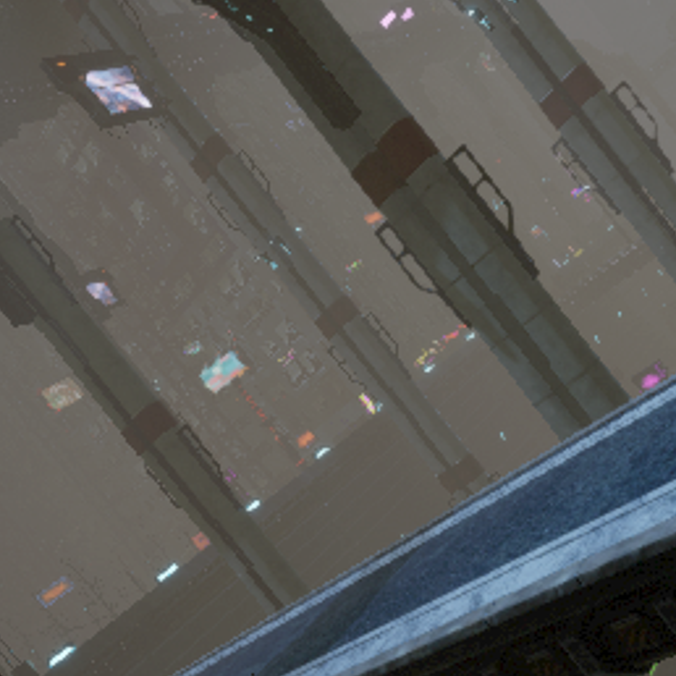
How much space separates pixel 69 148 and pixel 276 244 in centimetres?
4515

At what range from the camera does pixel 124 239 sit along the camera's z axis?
7847cm

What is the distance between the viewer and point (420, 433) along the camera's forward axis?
124ft

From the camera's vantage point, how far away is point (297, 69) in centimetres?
1967

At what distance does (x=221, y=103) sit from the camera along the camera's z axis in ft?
246

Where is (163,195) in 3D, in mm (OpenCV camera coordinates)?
(-13164, -11663, 72963)

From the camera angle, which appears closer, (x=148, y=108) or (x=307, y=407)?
(x=148, y=108)

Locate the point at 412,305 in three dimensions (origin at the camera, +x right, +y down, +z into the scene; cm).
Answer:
(728, -303, 7649)

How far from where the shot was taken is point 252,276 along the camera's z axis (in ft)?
231

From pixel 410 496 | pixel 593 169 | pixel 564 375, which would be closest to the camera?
pixel 564 375

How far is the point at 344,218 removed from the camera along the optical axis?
78.0 metres

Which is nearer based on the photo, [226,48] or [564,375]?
[564,375]

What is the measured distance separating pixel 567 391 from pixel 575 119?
12.0 metres

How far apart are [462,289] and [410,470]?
3415 cm

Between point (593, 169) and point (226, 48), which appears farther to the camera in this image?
point (226, 48)

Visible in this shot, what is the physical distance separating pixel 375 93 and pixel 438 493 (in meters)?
37.4

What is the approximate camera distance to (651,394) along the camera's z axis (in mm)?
11024

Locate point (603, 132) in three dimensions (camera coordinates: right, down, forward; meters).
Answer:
(9.04, -7.00, 27.06)

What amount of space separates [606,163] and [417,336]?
152ft

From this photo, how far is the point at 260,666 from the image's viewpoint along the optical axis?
14.7m

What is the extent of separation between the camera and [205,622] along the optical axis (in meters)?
42.0

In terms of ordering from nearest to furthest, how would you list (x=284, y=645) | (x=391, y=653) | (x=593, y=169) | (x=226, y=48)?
(x=391, y=653)
(x=284, y=645)
(x=593, y=169)
(x=226, y=48)

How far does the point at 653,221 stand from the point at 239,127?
52430mm
